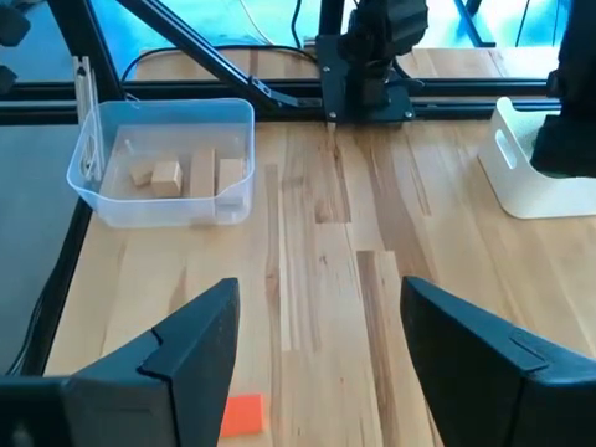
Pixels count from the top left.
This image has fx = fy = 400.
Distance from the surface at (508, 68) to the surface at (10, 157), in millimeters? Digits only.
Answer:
1801
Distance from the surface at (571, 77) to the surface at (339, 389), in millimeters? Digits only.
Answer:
341
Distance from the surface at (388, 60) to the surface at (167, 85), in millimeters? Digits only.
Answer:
324
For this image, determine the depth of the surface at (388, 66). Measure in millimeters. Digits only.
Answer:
527
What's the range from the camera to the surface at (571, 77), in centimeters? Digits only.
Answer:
34.3
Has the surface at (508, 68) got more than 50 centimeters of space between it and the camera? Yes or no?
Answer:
yes
